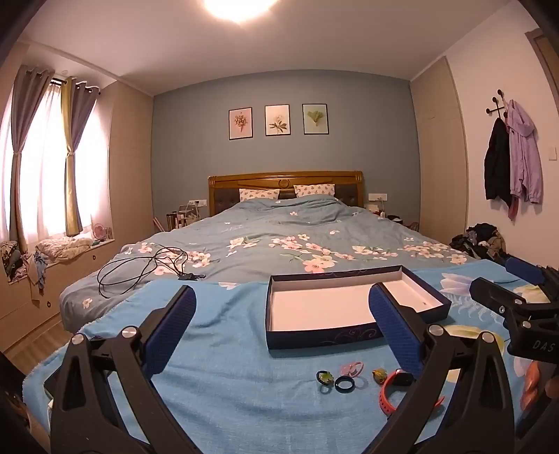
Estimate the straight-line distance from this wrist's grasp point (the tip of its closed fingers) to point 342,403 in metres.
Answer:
0.160

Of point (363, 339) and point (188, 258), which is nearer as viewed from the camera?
point (363, 339)

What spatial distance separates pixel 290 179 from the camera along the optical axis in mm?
2361

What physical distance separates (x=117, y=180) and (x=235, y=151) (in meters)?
1.473

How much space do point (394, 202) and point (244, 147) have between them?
1957 mm

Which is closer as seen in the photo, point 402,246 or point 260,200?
point 402,246

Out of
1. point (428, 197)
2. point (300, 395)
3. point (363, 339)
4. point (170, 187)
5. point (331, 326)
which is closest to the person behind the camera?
point (300, 395)

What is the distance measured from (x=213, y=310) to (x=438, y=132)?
2630mm

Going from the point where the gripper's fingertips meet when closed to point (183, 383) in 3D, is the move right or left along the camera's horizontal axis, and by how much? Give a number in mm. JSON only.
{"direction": "left", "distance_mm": 111}

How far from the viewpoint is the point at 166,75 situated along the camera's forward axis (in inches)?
73.90

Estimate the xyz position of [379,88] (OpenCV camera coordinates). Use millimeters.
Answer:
(1258, -1753, 2151)

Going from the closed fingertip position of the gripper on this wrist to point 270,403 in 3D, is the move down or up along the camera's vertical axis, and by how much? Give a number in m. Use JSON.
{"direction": "down", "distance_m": 0.145}

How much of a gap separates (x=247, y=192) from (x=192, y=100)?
1523 millimetres

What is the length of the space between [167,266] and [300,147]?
79.82 inches

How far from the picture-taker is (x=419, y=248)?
87.8 centimetres

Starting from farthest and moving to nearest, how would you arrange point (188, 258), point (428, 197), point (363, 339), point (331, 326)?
1. point (428, 197)
2. point (188, 258)
3. point (331, 326)
4. point (363, 339)

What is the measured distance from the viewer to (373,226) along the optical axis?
1.365 meters

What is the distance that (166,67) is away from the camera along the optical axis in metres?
1.694

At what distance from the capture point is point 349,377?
188 mm

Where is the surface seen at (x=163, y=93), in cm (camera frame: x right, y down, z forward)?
(-170.8, -188.9, 231.7)

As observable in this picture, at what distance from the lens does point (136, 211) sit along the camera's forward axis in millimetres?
2257

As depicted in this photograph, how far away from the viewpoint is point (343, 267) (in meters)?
0.671

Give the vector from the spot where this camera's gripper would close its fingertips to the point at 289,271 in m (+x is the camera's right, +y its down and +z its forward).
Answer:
(0.022, 0.105, 0.511)

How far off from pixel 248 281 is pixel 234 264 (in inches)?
4.83

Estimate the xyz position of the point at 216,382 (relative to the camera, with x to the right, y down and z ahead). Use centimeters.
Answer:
(-7.4, 17.6, 18.6)

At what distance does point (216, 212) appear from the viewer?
2.453m

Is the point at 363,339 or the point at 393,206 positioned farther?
the point at 393,206
